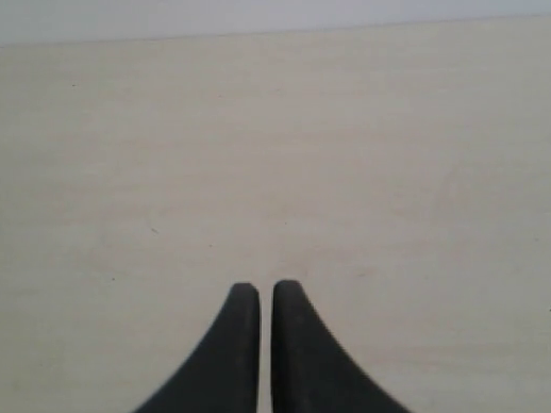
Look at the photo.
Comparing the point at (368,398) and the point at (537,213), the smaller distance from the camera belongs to the point at (368,398).
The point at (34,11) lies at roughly 0.633 m from the camera.
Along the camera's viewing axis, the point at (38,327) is 0.321 m out.
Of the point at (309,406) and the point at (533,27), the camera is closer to the point at (309,406).
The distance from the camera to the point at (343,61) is 0.573 m.
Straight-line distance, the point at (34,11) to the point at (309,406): 0.690 m.
